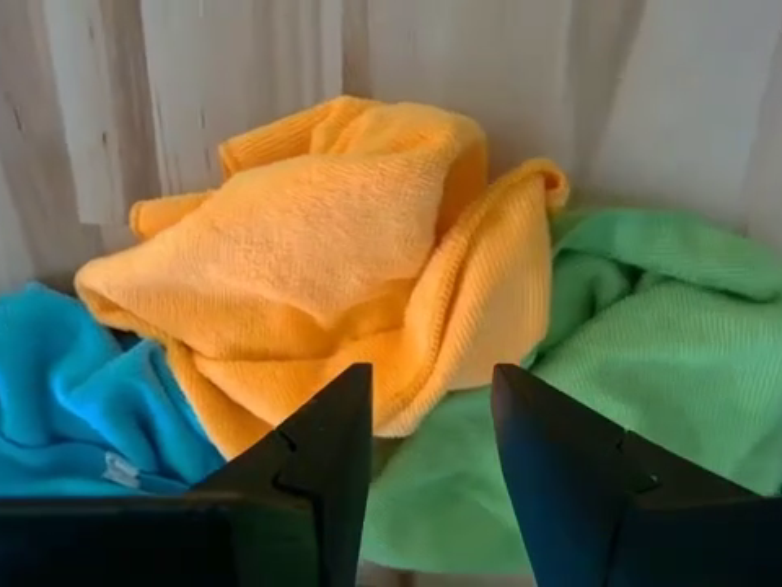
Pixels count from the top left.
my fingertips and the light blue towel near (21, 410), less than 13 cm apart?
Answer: Nope.
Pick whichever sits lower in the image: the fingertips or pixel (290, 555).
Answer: Pixel (290, 555).
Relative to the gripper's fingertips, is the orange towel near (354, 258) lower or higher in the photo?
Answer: Higher.
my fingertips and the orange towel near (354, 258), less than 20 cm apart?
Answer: Yep.
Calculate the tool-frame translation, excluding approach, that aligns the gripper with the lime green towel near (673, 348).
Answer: Right by 10.5 cm, down by 3.7 cm.
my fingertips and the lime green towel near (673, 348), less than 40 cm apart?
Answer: Yep.
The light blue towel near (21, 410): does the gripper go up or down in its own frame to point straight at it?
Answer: Down.
